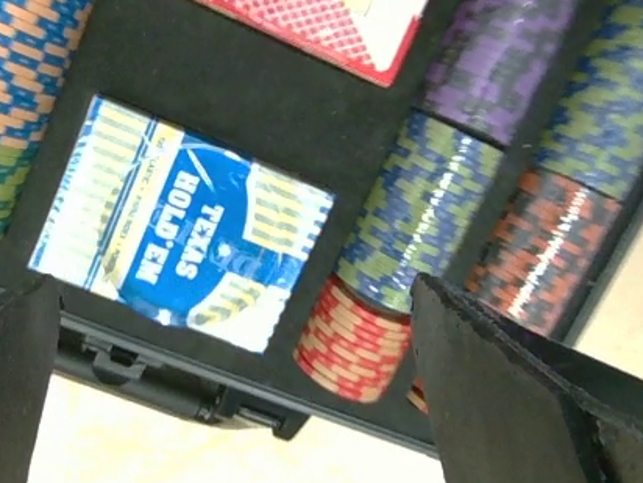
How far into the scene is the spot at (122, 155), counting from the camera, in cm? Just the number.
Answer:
22.3
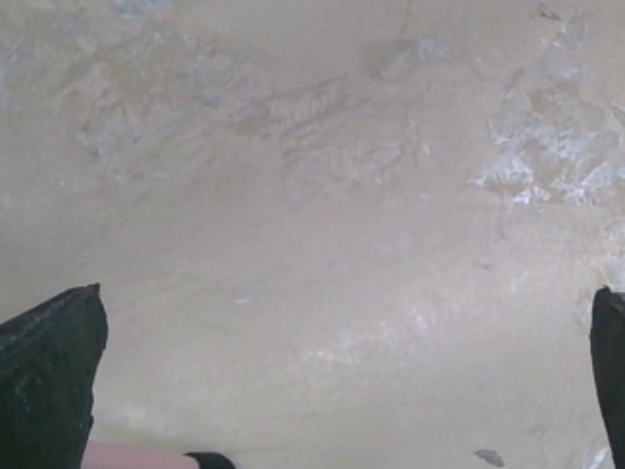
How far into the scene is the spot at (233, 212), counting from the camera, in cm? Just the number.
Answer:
41.3
